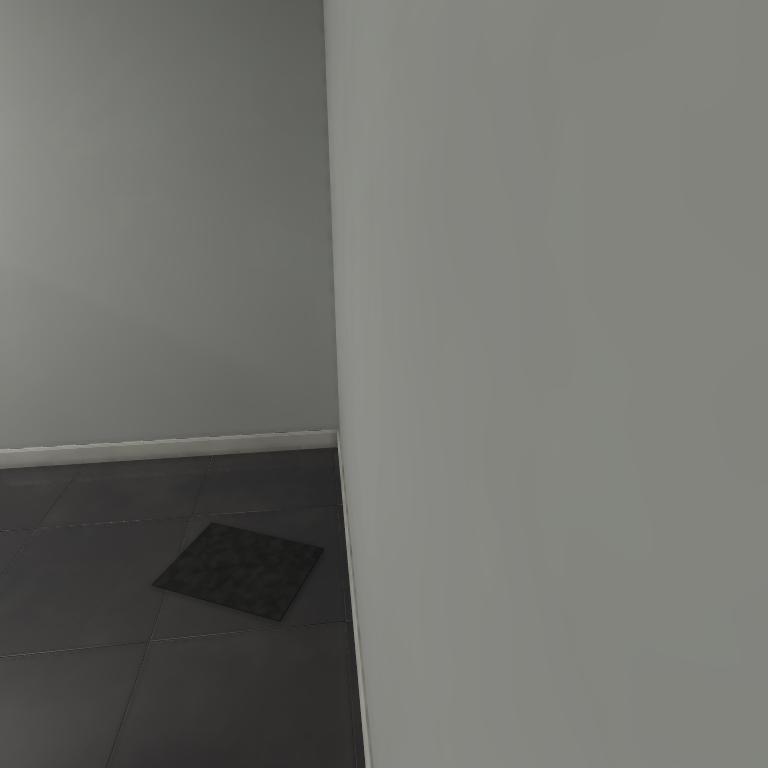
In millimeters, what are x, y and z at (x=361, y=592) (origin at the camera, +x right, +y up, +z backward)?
(-57, -531, -1288)

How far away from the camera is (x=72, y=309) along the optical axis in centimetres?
218.5

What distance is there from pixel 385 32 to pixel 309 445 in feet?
7.446

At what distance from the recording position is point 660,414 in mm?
103

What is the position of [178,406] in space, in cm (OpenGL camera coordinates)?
(-98.5, -10.8, -242.6)

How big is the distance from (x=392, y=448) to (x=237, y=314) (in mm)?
1916

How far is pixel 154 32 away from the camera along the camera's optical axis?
1.835m

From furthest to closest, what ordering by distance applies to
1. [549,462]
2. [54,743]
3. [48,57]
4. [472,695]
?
[48,57] → [54,743] → [472,695] → [549,462]

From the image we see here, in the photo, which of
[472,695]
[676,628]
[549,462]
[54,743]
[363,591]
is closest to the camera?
[676,628]

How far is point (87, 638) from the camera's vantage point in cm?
156.8

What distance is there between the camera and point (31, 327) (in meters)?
2.193

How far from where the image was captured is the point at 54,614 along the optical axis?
1650mm

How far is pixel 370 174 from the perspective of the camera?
1.992ft

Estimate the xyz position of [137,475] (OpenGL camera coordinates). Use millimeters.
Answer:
(-1157, -429, -2376)

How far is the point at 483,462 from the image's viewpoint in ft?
0.730

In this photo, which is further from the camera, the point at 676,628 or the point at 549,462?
the point at 549,462

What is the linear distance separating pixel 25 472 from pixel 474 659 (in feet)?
9.114

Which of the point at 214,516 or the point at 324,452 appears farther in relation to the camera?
the point at 324,452

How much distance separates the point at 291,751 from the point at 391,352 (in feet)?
4.091

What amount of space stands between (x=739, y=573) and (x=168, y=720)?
1.645 meters

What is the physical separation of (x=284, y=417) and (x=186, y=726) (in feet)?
4.597

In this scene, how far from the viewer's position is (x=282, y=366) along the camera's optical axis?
2.412 metres

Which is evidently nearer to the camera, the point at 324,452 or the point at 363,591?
the point at 363,591
